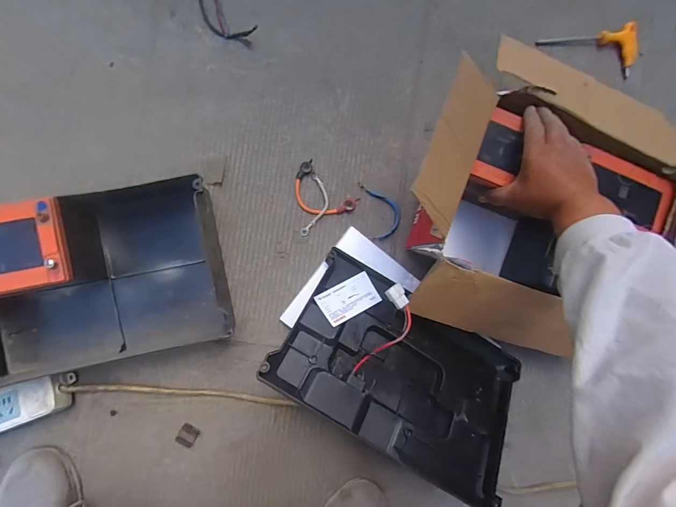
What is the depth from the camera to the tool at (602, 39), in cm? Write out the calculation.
Edge pixels: (535, 46), (637, 25)
Actual size parallel to the image plane ≈ 17.3 cm
Size in pixels = √((637 − 535)² + (46 − 25)²) = 104 px
Focal length ≈ 350 px
Depth = focal length × actual size ÷ size in pixels = 350 × 17.3 ÷ 104 = 58.2 cm
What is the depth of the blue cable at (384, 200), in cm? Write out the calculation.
Edge pixels: (361, 182), (379, 240)
Actual size parallel to the image plane ≈ 9.3 cm
Size in pixels = √((379 − 361)² + (240 − 182)²) = 61 px
Depth = focal length × actual size ÷ size in pixels = 350 × 9.3 ÷ 61 = 53.4 cm
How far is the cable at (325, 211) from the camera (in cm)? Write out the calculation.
Edge pixels: (306, 160), (305, 236)
Actual size parallel to the image plane ≈ 11.4 cm
Size in pixels = √((306 − 305)² + (236 − 160)²) = 76 px
Depth = focal length × actual size ÷ size in pixels = 350 × 11.4 ÷ 76 = 52.5 cm
